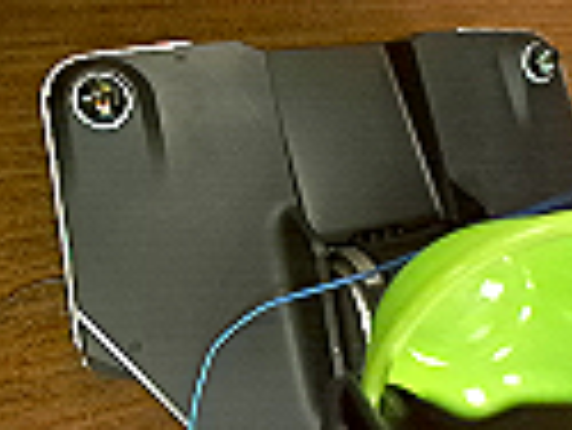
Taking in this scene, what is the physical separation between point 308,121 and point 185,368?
306 mm

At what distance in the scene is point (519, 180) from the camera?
0.52 meters

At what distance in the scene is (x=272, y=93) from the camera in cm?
45.1

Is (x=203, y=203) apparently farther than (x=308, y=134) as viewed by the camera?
No

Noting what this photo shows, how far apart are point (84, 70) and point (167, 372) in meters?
0.30

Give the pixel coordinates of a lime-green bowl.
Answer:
[528, 313]

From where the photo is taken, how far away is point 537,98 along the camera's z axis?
1.809ft

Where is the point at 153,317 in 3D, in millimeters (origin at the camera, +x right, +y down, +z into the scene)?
(-122, 95, 382)

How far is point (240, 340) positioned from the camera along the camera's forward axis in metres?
0.39

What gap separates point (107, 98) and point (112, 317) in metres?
0.21

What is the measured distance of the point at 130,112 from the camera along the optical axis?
1.343 feet

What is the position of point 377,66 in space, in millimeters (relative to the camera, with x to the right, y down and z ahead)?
(120, -196, 546)

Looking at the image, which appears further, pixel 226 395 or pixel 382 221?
pixel 382 221

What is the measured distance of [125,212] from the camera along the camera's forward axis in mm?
397

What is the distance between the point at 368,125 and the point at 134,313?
0.34 metres

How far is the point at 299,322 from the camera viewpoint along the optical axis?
0.40m

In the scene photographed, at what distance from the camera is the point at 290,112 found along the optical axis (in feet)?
1.64
